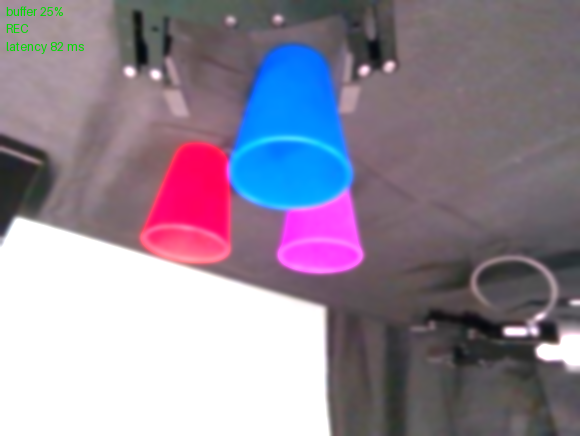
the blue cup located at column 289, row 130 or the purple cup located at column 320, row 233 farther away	the purple cup
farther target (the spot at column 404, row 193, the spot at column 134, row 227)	the spot at column 134, row 227
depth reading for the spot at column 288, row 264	29 cm
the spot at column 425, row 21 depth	19 cm
